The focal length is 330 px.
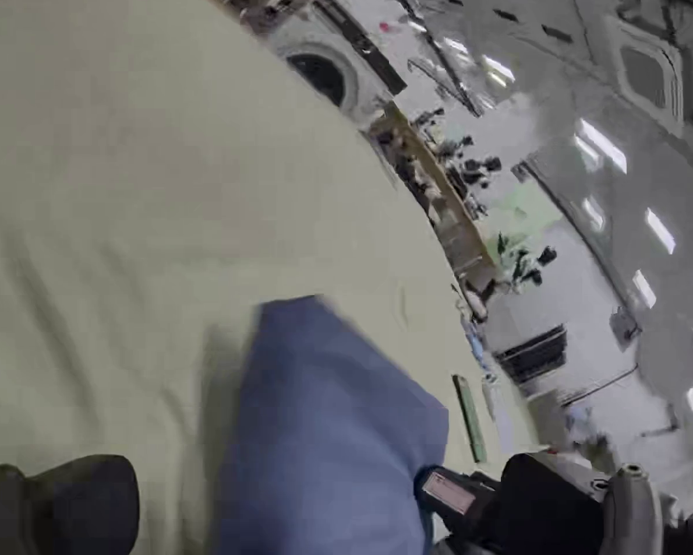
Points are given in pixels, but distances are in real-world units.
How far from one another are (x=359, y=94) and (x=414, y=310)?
1.22m

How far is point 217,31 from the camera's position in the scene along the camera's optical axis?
0.48 metres

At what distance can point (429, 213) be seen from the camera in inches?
180.08

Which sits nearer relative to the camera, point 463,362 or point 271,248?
point 271,248

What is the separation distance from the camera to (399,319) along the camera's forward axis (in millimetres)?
446

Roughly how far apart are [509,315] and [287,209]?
481.1 centimetres

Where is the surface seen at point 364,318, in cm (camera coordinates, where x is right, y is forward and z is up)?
(2.0, 35.6, -4.3)

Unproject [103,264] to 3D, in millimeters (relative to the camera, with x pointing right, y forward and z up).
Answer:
(-117, 132, 8)

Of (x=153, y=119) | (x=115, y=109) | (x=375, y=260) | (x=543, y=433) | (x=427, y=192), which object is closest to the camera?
(x=115, y=109)

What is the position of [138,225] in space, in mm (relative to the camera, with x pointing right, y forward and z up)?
(-116, 162, 31)

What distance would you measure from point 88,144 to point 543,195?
609.5 centimetres

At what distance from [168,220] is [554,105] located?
309.56 inches

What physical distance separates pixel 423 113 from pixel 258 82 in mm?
6992

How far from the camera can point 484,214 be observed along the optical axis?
469.1 cm

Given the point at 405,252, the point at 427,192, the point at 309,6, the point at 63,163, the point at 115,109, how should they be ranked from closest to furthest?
the point at 63,163 → the point at 115,109 → the point at 405,252 → the point at 309,6 → the point at 427,192

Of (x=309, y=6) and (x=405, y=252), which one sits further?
(x=309, y=6)

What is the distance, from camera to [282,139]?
1.411ft

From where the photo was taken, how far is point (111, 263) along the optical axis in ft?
0.45

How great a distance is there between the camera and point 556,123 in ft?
18.97

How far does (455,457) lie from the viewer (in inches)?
16.00

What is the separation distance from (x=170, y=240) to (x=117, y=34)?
265 millimetres

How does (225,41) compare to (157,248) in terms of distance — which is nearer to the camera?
(157,248)

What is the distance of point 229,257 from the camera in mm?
216
